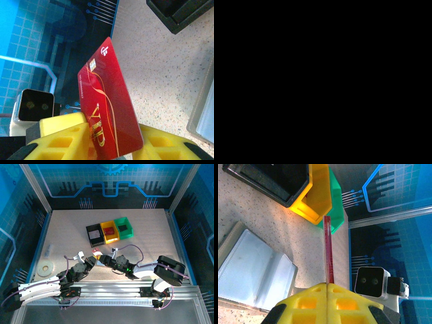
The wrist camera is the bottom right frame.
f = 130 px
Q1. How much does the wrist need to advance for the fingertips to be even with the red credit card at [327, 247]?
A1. That'd be 0.3 in.

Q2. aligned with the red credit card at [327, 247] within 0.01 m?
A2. No

